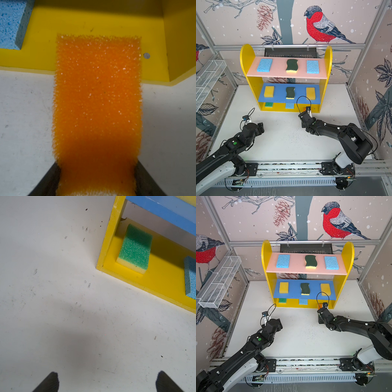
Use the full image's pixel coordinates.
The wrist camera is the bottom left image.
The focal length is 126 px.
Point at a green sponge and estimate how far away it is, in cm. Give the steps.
Location: (135, 248)
Opposite edges: (122, 244), (150, 253)
Size in the image = √((150 − 122)² + (253 − 244)²) = 29 px
Actual size ≈ 6.7 cm
Distance from the camera = focal length × actual size / size in the image = 126 × 6.7 / 29 = 29.1 cm
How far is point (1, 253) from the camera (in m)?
0.225
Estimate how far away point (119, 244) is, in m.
0.303
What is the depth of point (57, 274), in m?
0.238
